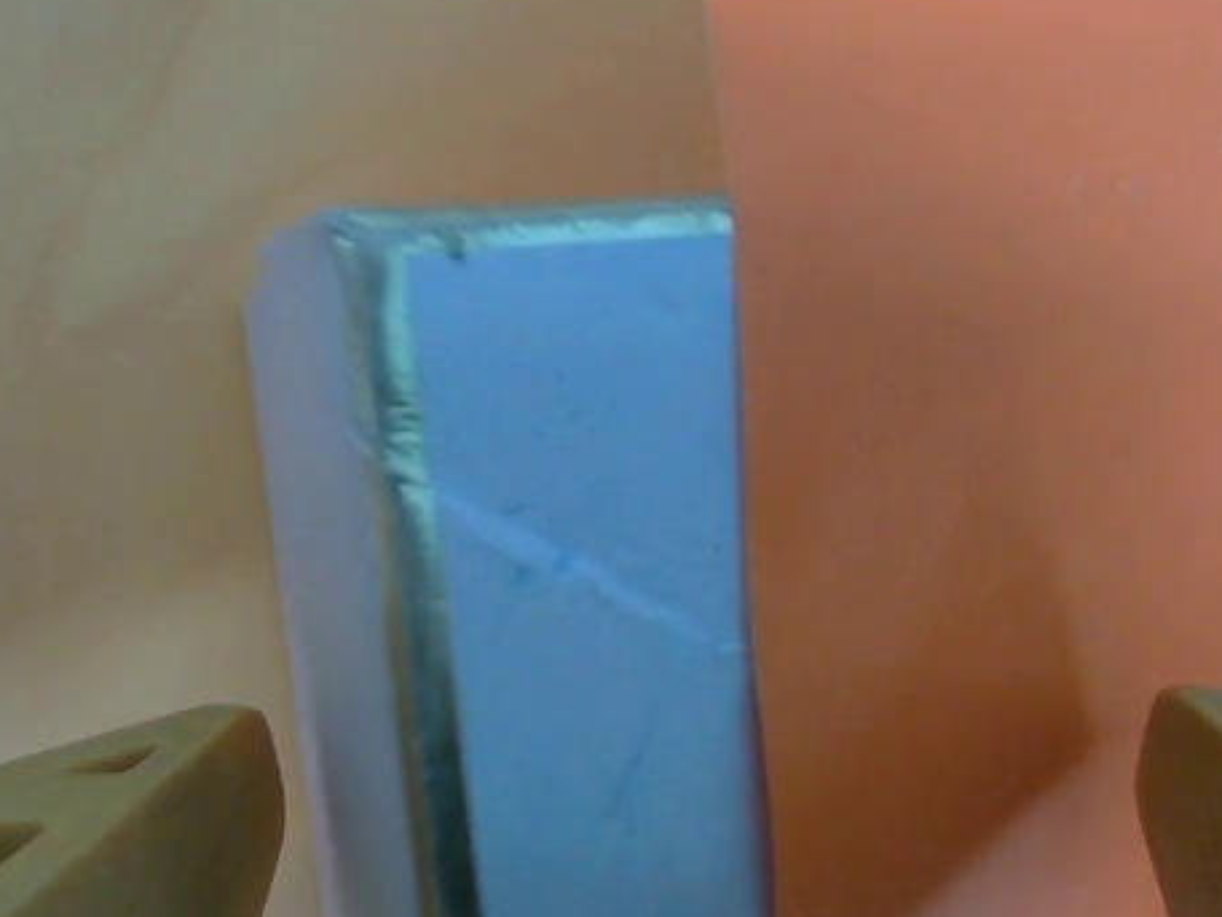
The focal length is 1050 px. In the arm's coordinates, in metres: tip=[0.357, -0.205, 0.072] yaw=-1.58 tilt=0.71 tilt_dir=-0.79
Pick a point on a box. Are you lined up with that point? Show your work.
Box: pixel (556, 609)
Spot straight below the gripper: (700, 741)
Gap right in the image ≈ -0.021 m
Gap up in the image ≈ 0.017 m
Image right, in the arm's axes = (cos(yaw), sin(yaw)) = (cos(-1.58), sin(-1.58)) = (-0.009, -1.000)
Image up, in the arm's axes = (-sin(yaw), cos(yaw)) = (1.000, -0.009)
Move = gap right · image right + gap up · image up = -0.021 · (-0.009, -1.000) + 0.017 · (1.000, -0.009) = (0.017, 0.021) m
Target = tip + move = (0.357, -0.205) + (0.017, 0.021) = (0.374, -0.184) m
Distance to move = √(0.017² + 0.021²) = 0.027 m
Lined up (within 0.02 m)? 0.027 ≥ 0.02, so no
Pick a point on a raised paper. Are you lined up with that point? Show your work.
Raised paper: pixel (1102, 258)
Spot straight below the gripper: (700, 741)
Gap right in the image ≈ 0.045 m
Gap up in the image ≈ 0.045 m
Image right, in the arm's axes = (cos(yaw), sin(yaw)) = (cos(-1.58), sin(-1.58)) = (-0.009, -1.000)
Image up, in the arm's axes = (-sin(yaw), cos(yaw)) = (1.000, -0.009)
Move = gap right · image right + gap up · image up = 0.045 · (-0.009, -1.000) + 0.045 · (1.000, -0.009) = (0.045, -0.045) m
Target = tip + move = (0.357, -0.205) + (0.045, -0.045) = (0.402, -0.250) m
Distance to move = √(0.045² + (-0.045)²) = 0.064 m
Lined up (within 0.02 m)? 0.064 ≥ 0.02, so no
